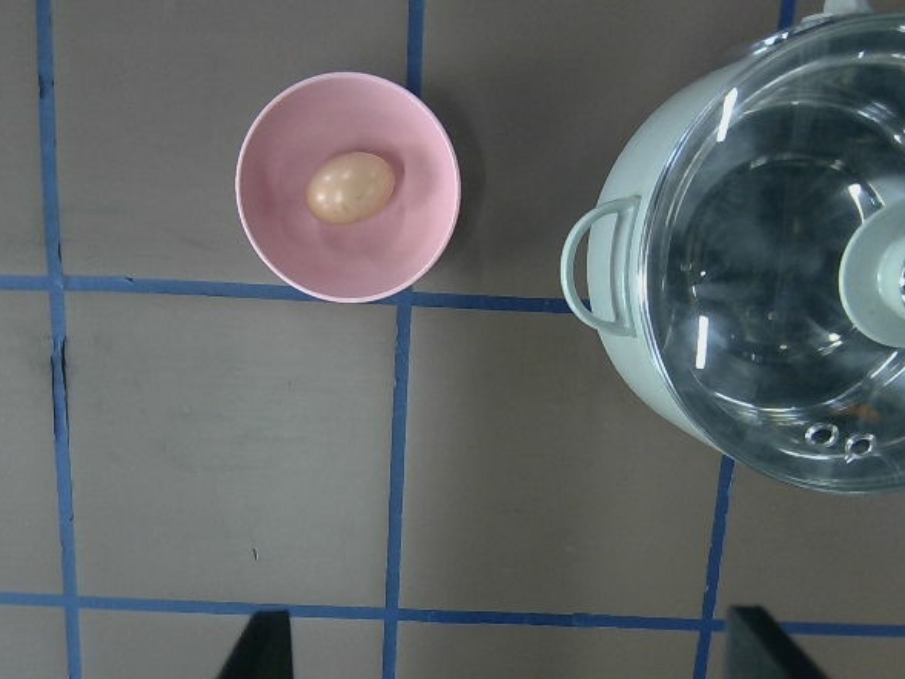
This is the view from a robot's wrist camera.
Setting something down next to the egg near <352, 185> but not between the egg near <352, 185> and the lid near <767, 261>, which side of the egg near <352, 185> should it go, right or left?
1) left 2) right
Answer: 1) left
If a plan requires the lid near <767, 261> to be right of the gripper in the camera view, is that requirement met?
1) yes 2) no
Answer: 1) yes
